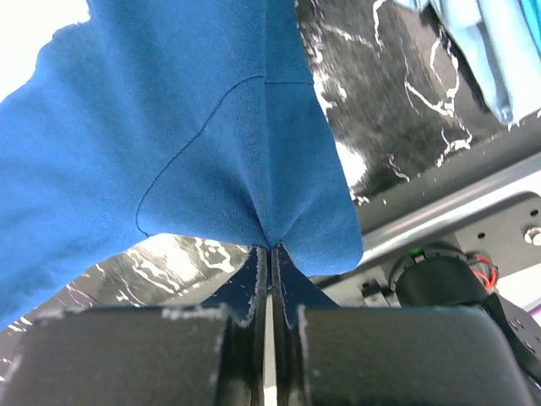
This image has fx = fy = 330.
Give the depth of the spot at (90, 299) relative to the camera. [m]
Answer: I'd say 0.322 m.
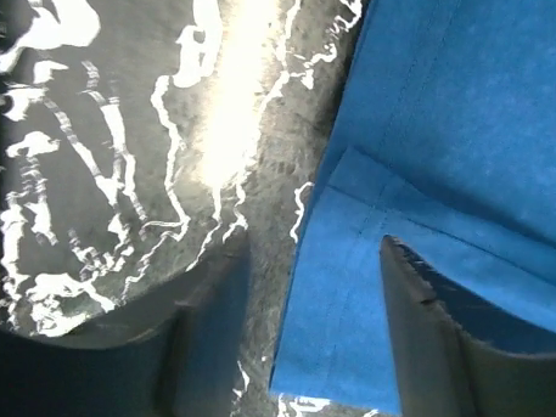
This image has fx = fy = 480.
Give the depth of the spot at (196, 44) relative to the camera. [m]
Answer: I'd say 0.172 m.
